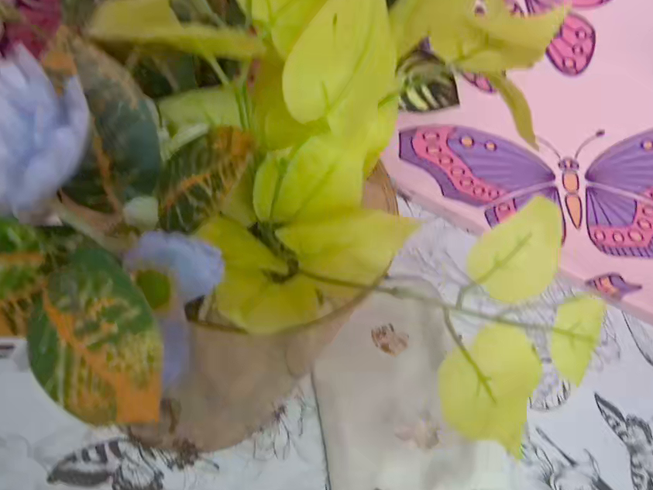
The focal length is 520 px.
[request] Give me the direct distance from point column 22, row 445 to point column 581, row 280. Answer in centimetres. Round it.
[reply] Estimated: 54 cm.
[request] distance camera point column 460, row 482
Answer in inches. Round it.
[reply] Point column 460, row 482 sits about 14 in away.
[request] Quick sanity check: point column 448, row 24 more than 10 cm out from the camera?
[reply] Yep.
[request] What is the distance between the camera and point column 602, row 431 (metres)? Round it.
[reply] Close to 0.44 m.
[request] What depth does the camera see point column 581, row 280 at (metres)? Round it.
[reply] I'd say 0.58 m.
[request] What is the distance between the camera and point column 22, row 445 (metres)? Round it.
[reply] Depth: 0.32 m.
